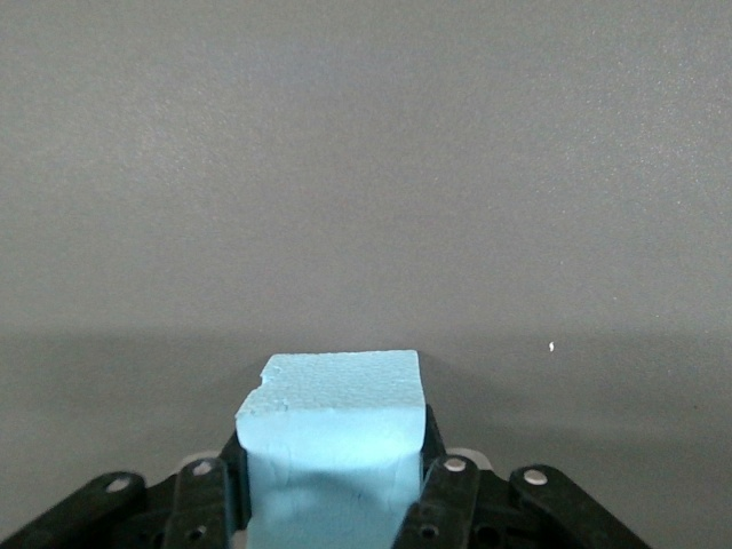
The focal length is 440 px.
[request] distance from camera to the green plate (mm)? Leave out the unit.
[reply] not in view
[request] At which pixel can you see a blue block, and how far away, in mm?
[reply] (333, 439), 136 millimetres
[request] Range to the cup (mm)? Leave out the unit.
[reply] no cup in view
